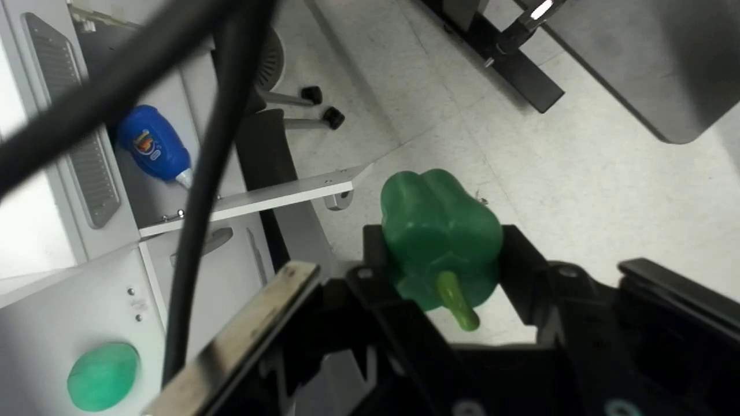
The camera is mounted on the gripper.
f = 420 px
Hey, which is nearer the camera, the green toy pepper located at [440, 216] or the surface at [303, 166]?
Between the green toy pepper located at [440, 216] and the surface at [303, 166], the one more in the foreground is the green toy pepper located at [440, 216].
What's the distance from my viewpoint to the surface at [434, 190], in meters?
The estimated depth of the surface at [434, 190] from the camera is 0.169 m.
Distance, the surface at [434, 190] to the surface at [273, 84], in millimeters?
The surface at [434, 190] and the surface at [273, 84] are 1106 mm apart.
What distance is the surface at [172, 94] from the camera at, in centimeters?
The estimated depth of the surface at [172, 94] from the camera is 59.1 cm.
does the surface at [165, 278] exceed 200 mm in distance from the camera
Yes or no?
yes
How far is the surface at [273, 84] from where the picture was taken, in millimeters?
The estimated depth of the surface at [273, 84] from the camera is 1181 mm.
